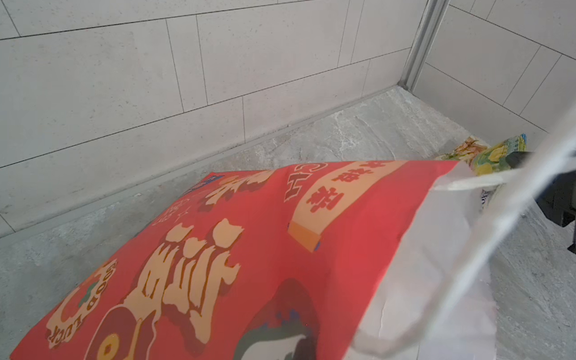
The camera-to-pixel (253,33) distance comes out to 45 centimetres.
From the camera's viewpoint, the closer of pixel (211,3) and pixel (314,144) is pixel (211,3).
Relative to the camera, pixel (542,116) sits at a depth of 58 centimetres.
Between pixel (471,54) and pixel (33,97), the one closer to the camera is pixel (33,97).
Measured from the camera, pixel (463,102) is 71 centimetres away.
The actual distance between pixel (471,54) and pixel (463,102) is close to 11 centimetres.
